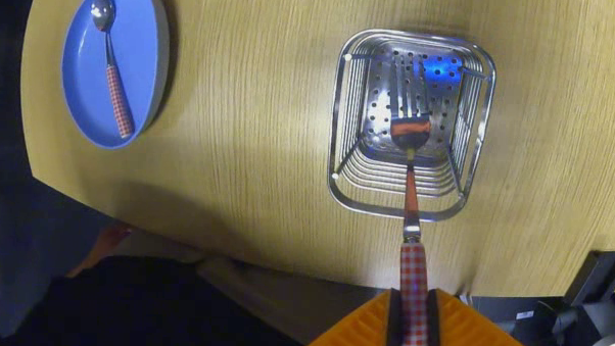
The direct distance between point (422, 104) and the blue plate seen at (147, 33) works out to 11.0 in.
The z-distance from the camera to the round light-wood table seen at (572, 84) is 7.1 in.
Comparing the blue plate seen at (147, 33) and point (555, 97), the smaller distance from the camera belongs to point (555, 97).
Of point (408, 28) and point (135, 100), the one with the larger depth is point (135, 100).
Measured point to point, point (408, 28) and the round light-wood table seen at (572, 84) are 5.3 in apart.
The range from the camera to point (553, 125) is 7.8 in.
